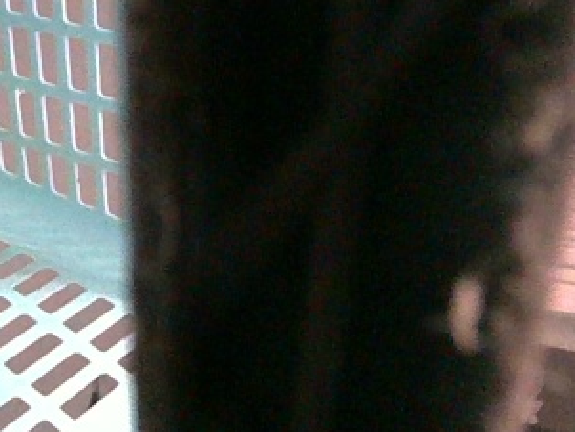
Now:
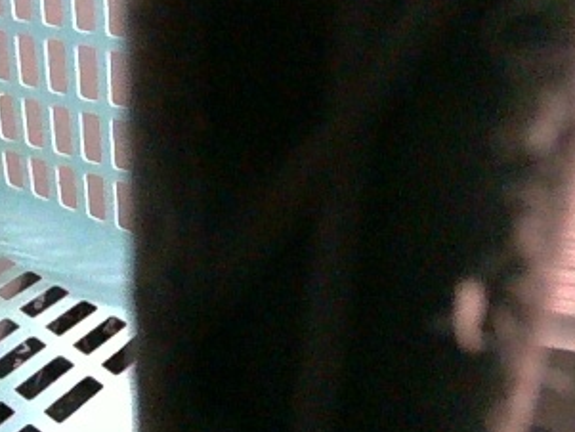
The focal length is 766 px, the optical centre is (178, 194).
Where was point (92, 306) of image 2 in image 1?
[110, 304]
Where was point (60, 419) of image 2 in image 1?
[75, 415]
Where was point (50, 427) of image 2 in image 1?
[65, 423]
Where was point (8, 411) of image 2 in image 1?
[24, 407]
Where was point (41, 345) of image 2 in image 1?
[58, 341]
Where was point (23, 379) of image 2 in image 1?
[40, 375]
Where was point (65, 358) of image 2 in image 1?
[82, 355]
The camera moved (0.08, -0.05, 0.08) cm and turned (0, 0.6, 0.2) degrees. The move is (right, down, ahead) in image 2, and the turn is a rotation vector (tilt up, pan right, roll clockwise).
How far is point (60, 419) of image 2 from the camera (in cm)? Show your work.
Same point in image 1: (75, 415)
Lens distortion: small
Without the rotation = (75, 415) rotated by (0, -0.6, -0.2) degrees = (68, 416)
Shift in x = 68 − 60 = 8 px, too small to triangulate
Depth by eye ≈ 25.7 cm
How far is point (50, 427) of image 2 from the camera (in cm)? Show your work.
Same point in image 1: (65, 423)
Lens distortion: small
Without the rotation = (65, 423) rotated by (0, -0.6, -0.2) degrees = (58, 424)
Shift in x = 58 − 50 = 8 px, too small to triangulate
Depth by eye ≈ 25.5 cm
